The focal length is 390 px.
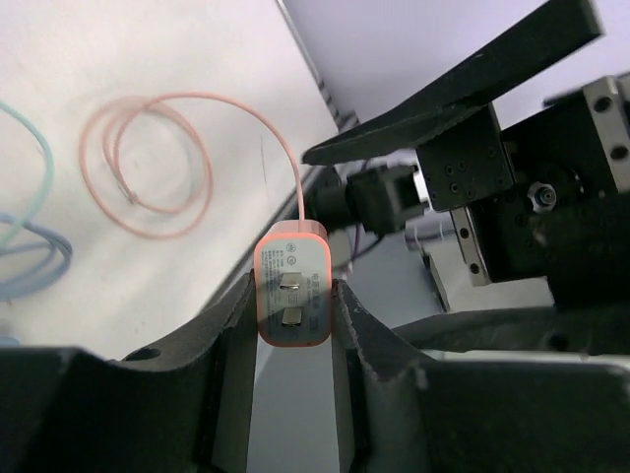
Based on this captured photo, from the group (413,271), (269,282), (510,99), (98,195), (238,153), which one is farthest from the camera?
(413,271)

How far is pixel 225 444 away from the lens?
0.077 meters

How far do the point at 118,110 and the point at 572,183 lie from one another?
13.33 inches

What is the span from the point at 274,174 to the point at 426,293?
1.810 feet

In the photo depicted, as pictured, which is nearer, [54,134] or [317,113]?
[54,134]

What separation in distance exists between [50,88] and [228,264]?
0.695ft

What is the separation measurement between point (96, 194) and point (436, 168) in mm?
255

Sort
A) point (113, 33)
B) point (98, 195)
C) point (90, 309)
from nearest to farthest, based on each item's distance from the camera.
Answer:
point (90, 309) < point (98, 195) < point (113, 33)

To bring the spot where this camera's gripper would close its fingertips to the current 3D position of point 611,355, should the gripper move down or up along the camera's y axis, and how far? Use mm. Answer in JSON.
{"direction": "down", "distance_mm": 24}

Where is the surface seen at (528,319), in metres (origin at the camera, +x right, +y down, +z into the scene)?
(0.085, 0.032, 0.151)

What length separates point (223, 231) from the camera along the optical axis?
40.6 centimetres

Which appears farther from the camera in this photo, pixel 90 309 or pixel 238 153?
pixel 238 153

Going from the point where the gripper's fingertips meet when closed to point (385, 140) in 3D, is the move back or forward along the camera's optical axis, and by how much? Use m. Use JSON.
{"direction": "forward", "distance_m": 0.029}

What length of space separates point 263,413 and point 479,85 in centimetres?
36.7

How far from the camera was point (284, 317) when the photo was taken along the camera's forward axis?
5.32 inches

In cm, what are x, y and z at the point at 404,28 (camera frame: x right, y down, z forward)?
(14.9, -34.6, 62.7)

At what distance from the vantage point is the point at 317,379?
1.608 feet

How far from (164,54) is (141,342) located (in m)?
0.282

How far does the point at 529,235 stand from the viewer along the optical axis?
17.9 cm

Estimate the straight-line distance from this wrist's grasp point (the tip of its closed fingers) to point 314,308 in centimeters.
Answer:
1.5

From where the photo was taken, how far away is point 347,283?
604 mm

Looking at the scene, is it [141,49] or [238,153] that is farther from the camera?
[238,153]

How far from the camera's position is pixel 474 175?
19.2 cm

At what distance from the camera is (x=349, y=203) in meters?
0.504

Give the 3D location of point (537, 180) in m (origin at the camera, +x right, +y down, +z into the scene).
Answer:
(0.103, -0.027, 0.176)

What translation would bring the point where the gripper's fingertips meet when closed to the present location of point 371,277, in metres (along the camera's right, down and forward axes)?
(0.107, 0.049, 0.527)

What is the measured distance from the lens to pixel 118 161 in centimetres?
32.3
